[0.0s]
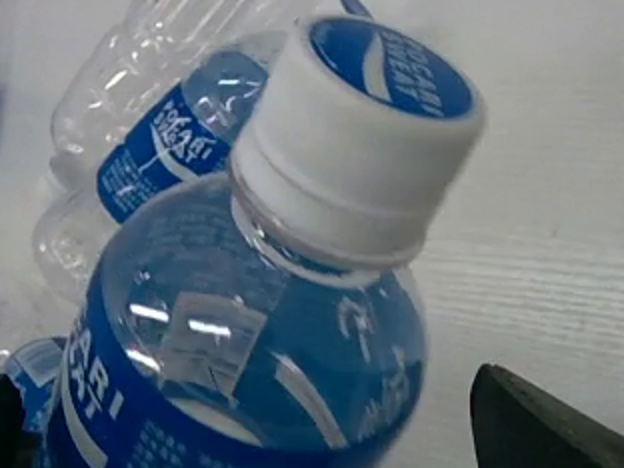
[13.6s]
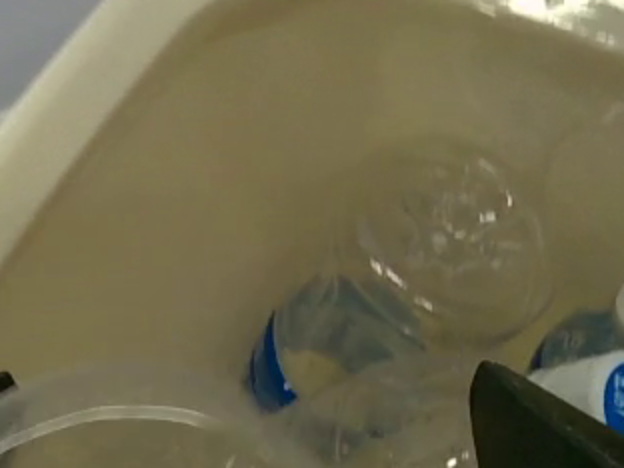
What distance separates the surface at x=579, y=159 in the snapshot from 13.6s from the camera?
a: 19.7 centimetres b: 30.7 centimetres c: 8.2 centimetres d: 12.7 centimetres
a
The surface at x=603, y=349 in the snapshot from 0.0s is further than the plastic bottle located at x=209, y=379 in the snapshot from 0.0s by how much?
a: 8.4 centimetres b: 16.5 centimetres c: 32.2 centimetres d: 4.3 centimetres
b
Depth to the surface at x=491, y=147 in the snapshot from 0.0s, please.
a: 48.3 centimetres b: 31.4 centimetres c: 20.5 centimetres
b
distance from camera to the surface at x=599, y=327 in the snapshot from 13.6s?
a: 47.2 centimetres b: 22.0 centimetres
b
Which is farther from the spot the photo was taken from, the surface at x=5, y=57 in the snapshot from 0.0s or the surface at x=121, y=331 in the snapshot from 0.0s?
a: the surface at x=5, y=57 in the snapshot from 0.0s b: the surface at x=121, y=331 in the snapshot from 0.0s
a
